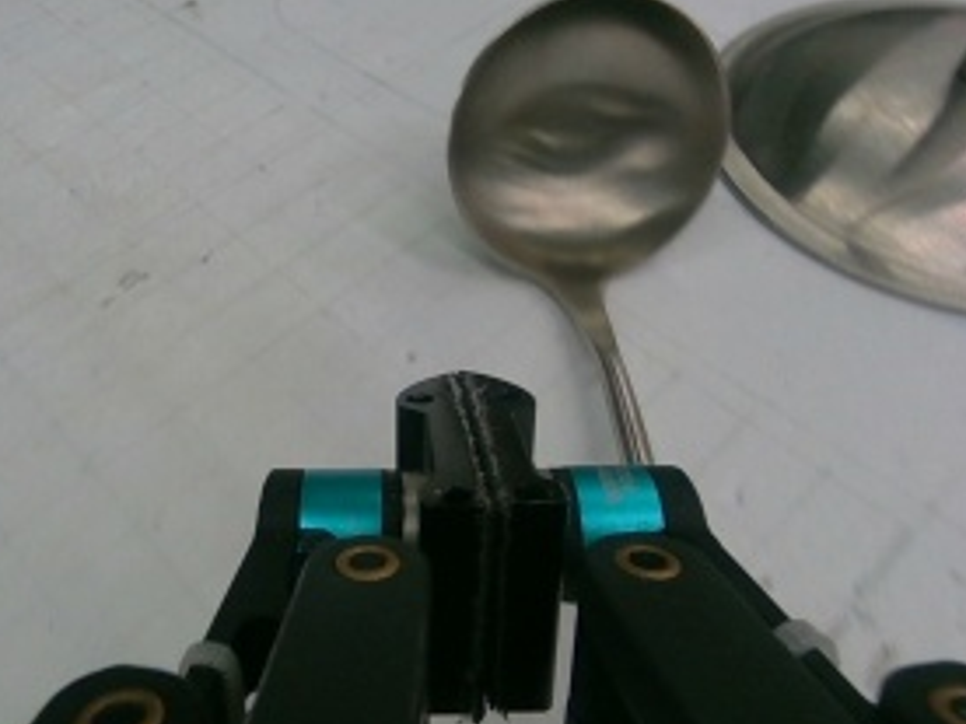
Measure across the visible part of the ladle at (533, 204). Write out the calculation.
True span ≈ 5.6 cm
Opposite edges: (454, 185), (668, 237)
Apparent span = √((668 - 454)² + (237 - 185)²) = 220 px
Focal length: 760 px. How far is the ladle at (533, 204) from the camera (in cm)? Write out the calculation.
Distance = focal length · true span / apparent span = 760 · 5.6 / 220 = 19.3 cm
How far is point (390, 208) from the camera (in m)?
0.22
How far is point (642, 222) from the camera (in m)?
0.19
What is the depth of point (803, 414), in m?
0.18
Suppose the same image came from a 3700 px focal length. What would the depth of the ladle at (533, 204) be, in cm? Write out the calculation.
Distance = focal length · true span / apparent span = 3700 · 5.6 / 220 = 94.2 cm
